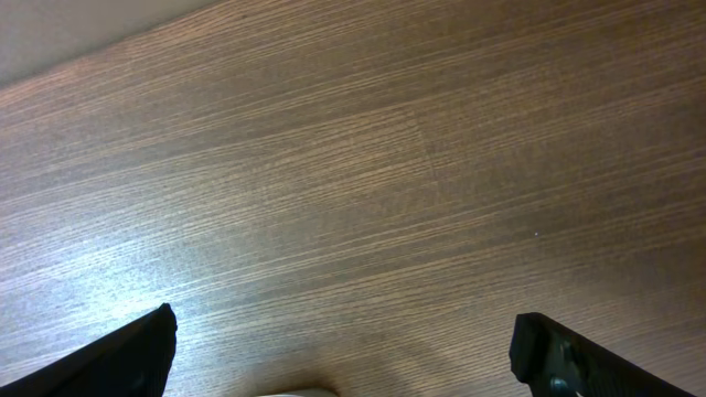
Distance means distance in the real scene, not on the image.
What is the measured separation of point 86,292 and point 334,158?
0.224m

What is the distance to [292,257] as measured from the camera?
265mm

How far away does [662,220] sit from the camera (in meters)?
0.239

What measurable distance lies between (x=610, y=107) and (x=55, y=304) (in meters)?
0.447

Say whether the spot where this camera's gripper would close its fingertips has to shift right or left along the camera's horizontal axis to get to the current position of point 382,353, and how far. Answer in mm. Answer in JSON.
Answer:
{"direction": "right", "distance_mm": 23}

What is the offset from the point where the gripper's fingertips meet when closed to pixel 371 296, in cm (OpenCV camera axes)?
(1.6, 3.5, 16.1)

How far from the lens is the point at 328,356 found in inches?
10.02

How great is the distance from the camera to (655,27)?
9.97 inches

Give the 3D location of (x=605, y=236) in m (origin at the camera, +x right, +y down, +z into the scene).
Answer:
(0.175, 0.027, 0.242)

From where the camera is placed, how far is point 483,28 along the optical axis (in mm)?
268

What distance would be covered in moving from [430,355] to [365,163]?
14.3 cm

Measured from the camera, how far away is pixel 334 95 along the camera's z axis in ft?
0.904

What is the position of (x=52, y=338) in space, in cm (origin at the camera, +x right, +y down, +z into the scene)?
(-23.5, 11.1, 28.1)

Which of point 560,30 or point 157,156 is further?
point 157,156

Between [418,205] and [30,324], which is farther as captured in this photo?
[30,324]

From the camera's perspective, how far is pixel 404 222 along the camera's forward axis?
0.849 feet

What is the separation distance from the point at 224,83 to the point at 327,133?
3.77 inches

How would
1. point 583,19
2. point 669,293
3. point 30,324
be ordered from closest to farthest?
point 669,293 → point 583,19 → point 30,324

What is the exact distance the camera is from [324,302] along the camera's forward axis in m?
0.259

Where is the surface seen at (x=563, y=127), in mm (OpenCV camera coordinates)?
(152, -50, 253)

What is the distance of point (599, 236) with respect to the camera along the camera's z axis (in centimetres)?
24.2

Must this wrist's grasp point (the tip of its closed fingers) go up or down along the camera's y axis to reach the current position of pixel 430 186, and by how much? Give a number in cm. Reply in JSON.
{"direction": "up", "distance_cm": 4.3}

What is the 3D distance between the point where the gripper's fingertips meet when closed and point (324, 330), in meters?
0.174

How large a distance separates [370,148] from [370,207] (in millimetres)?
45

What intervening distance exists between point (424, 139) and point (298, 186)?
0.328 ft

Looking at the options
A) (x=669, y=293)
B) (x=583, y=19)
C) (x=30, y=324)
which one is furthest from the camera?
(x=30, y=324)
